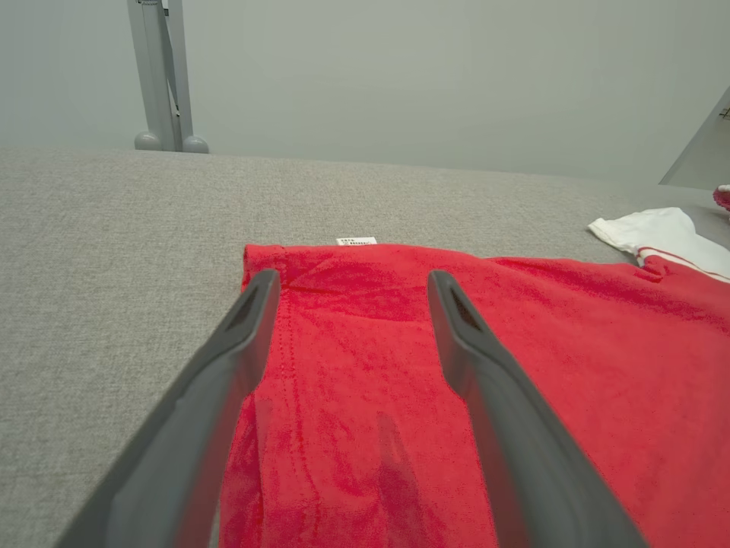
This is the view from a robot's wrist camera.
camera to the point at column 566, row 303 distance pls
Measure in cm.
21cm
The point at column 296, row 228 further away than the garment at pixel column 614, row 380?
yes
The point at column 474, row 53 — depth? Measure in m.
0.56m
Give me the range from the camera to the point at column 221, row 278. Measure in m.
0.19m
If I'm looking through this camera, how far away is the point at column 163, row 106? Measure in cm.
51cm
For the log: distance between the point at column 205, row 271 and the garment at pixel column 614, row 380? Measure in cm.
21cm
